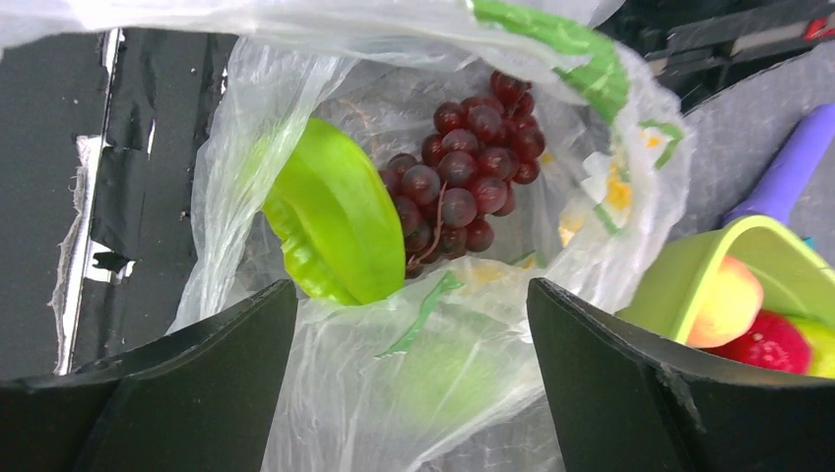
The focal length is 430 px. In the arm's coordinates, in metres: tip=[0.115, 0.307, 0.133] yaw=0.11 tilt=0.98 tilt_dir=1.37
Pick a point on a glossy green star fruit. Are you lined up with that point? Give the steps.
Glossy green star fruit: at (329, 206)
Where the gripper would land if lowered straight down: (377, 279)
Gap right in the image ~ -0.020 m
Gap up in the image ~ 0.030 m
Image right, in the arm's axes = (cos(yaw), sin(yaw)) = (cos(0.11), sin(0.11)) = (0.994, 0.110)
Image up, in the arm's axes = (-sin(yaw), cos(yaw)) = (-0.110, 0.994)
Move = gap right * image right + gap up * image up = -0.020 * (0.994, 0.110) + 0.030 * (-0.110, 0.994) = (-0.023, 0.028) m
Target = tip + move = (0.115, 0.307) + (-0.023, 0.028) = (0.092, 0.335) m
Length of the move = sqrt((-0.023)**2 + 0.028**2) = 0.036 m
Lined up (within 0.02 m)? 0.036 >= 0.02, so no
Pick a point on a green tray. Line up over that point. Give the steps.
Green tray: at (796, 274)
Where the gripper would land if lowered straight down: (377, 279)
Gap right in the image ~ 0.385 m
Gap up in the image ~ -0.010 m
Image right, in the arm's axes = (cos(yaw), sin(yaw)) = (cos(0.11), sin(0.11)) = (0.994, 0.110)
Image up, in the arm's axes = (-sin(yaw), cos(yaw)) = (-0.110, 0.994)
Move = gap right * image right + gap up * image up = 0.385 * (0.994, 0.110) + (-0.010) * (-0.110, 0.994) = (0.384, 0.032) m
Target = tip + move = (0.115, 0.307) + (0.384, 0.032) = (0.499, 0.339) m
Length of the move = sqrt(0.384**2 + 0.032**2) = 0.385 m
Lined up before moving (within 0.02 m)? 0.385 >= 0.02, so no
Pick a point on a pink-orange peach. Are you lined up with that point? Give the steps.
Pink-orange peach: at (732, 304)
Where the gripper would land if lowered straight down: (377, 279)
Gap right in the image ~ 0.268 m
Gap up in the image ~ -0.028 m
Image right, in the arm's axes = (cos(yaw), sin(yaw)) = (cos(0.11), sin(0.11)) = (0.994, 0.110)
Image up, in the arm's axes = (-sin(yaw), cos(yaw)) = (-0.110, 0.994)
Move = gap right * image right + gap up * image up = 0.268 * (0.994, 0.110) + (-0.028) * (-0.110, 0.994) = (0.269, 0.002) m
Target = tip + move = (0.115, 0.307) + (0.269, 0.002) = (0.384, 0.309) m
Length of the move = sqrt(0.269**2 + 0.002**2) = 0.269 m
Lined up (within 0.02 m)? 0.269 >= 0.02, so no
